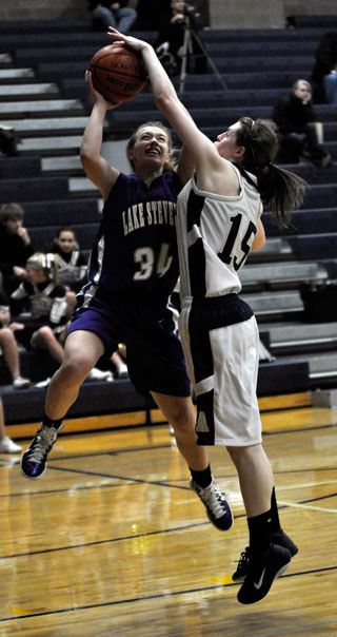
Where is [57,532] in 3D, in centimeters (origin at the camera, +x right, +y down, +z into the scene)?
(-48, 92, 779)

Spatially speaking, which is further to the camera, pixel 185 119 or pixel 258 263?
pixel 258 263

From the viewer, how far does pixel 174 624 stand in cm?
544

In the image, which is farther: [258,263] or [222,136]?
[258,263]

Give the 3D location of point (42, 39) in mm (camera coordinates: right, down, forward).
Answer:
(-1376, -3046, 19812)

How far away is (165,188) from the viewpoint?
21.0 feet

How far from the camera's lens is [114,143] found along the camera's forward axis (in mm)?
16835

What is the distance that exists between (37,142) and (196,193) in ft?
40.8

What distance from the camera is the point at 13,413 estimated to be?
40.9 feet

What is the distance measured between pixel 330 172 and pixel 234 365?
12.7 metres

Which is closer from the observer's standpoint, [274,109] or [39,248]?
[39,248]

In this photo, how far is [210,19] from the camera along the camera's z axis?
2186 cm

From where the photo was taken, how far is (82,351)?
626 cm

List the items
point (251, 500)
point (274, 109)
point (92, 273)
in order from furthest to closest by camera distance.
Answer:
point (274, 109)
point (92, 273)
point (251, 500)

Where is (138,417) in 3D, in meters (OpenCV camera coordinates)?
(-0.22, 0.71, 13.07)

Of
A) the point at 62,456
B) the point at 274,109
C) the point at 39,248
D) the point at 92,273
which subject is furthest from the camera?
the point at 274,109

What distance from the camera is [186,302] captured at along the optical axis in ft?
18.5

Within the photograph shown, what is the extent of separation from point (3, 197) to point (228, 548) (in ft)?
30.5

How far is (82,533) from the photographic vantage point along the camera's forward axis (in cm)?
771

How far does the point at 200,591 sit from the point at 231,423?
0.80m

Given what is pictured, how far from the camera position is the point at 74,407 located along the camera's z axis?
503 inches

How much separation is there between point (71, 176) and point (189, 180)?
11.3m

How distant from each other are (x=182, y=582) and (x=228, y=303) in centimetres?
115
